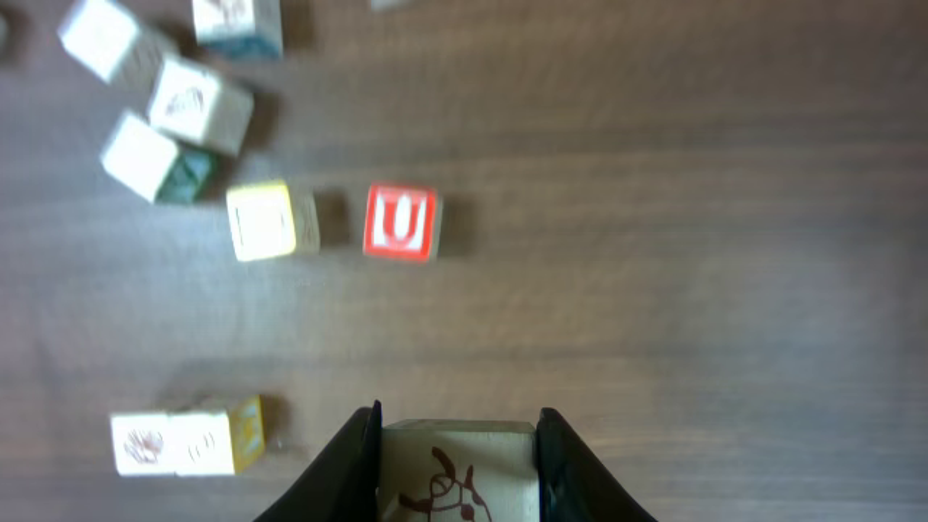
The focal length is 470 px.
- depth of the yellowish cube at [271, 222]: 21.2cm.
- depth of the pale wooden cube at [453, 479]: 8.2cm.
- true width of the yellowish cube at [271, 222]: 3.9cm.
